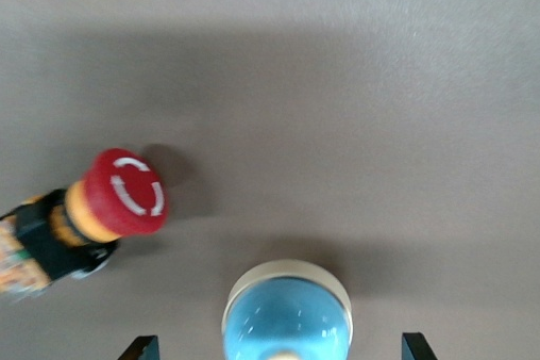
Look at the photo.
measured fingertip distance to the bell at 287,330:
0.009 meters
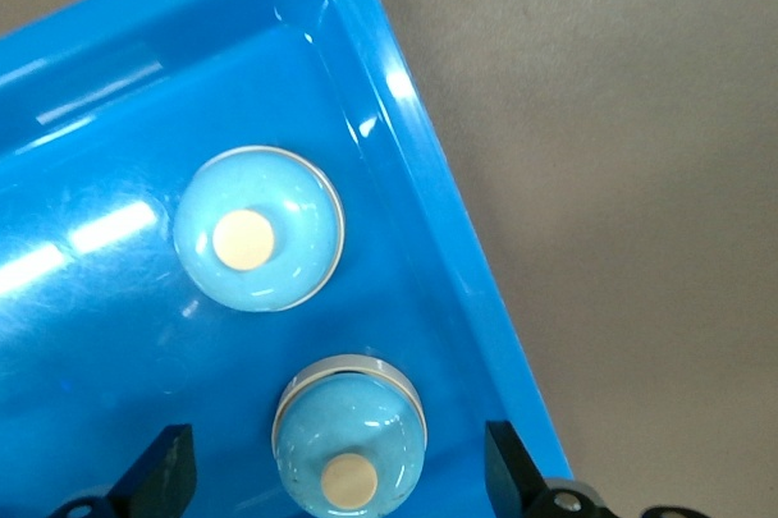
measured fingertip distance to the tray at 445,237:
0.075 meters
